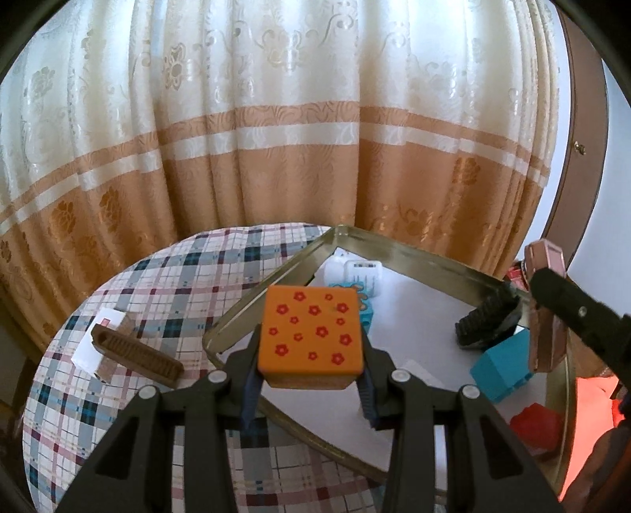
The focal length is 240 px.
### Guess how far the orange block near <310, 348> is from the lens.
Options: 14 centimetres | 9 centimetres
9 centimetres

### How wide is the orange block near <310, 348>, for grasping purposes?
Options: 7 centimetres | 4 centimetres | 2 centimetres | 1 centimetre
4 centimetres

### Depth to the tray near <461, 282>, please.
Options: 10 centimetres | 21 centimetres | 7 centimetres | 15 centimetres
21 centimetres

